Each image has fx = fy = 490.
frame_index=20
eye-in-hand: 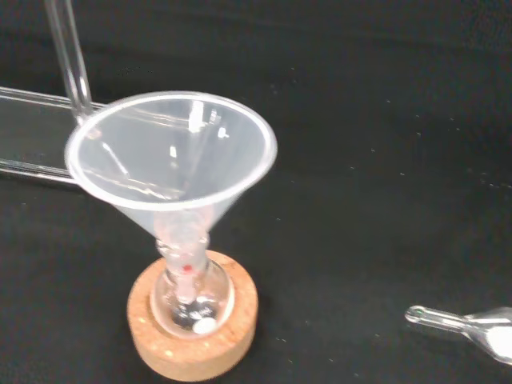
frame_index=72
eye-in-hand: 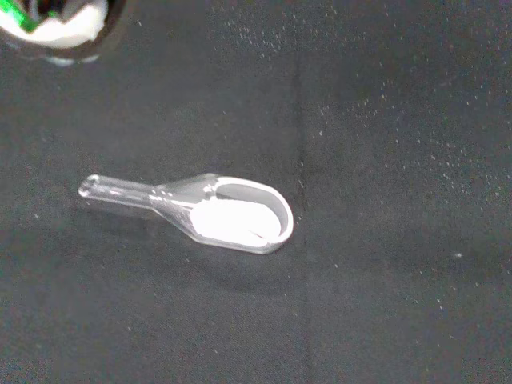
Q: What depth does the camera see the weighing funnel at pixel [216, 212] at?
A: 252 millimeters.
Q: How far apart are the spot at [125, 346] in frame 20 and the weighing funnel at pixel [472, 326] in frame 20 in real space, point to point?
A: 228 millimeters.
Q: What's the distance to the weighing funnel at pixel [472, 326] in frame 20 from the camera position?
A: 329 millimeters.
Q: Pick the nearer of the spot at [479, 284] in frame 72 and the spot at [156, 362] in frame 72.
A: The spot at [156, 362] in frame 72.
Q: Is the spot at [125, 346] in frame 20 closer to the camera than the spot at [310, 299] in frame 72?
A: No.
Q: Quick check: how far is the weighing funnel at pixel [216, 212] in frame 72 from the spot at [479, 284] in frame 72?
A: 153 millimeters.
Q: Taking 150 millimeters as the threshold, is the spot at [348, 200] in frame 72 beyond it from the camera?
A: Yes.
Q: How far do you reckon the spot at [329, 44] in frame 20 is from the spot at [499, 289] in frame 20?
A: 348 millimeters.
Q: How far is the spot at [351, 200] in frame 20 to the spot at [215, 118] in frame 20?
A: 197 millimeters.
